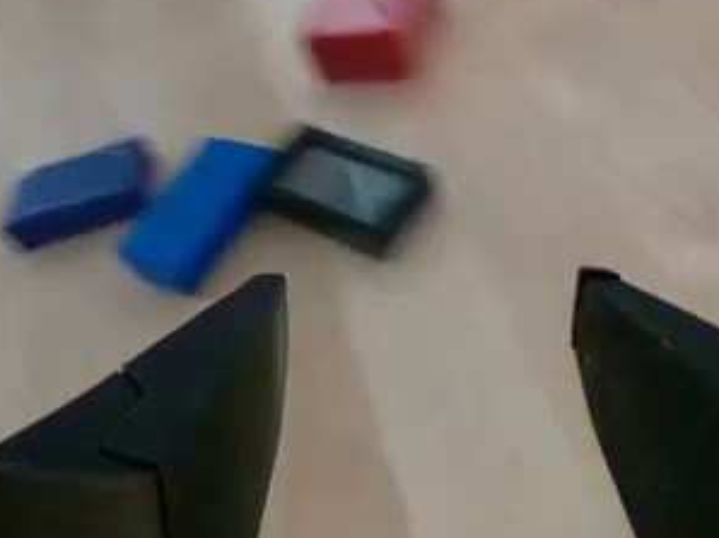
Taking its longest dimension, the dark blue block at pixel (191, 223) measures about 6.4 centimeters.
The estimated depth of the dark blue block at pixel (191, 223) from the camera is 28.3 centimeters.
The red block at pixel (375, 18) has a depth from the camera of 31.7 centimeters.
